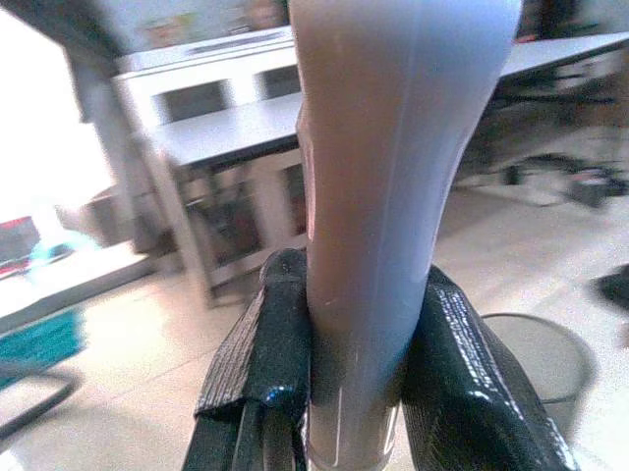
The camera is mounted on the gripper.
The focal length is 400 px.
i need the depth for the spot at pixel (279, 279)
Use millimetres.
68 mm
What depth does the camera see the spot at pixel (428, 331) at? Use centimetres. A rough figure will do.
6 cm
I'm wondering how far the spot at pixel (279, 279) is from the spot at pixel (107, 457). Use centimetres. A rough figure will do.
106 cm
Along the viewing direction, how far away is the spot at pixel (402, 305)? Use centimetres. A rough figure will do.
6 cm
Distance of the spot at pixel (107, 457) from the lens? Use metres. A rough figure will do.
0.89 m
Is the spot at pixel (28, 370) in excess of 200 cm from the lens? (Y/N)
N
